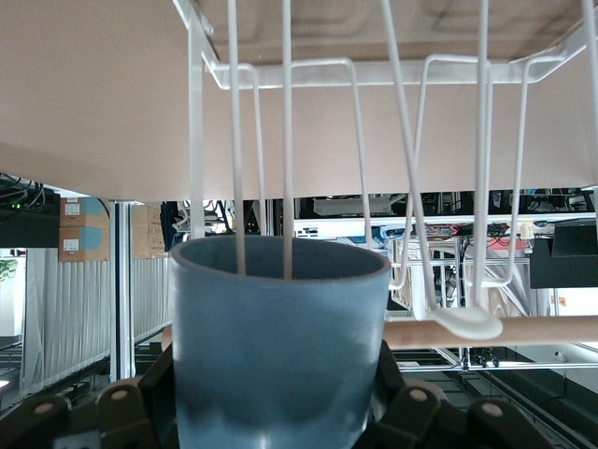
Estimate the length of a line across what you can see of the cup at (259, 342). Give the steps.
True size: about 6.5 cm
Endpoints: (174, 342), (380, 342)
Size in the image = 380 - 174 = 206 px
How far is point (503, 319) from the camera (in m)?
0.174
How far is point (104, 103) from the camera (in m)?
0.303
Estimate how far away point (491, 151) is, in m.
0.497
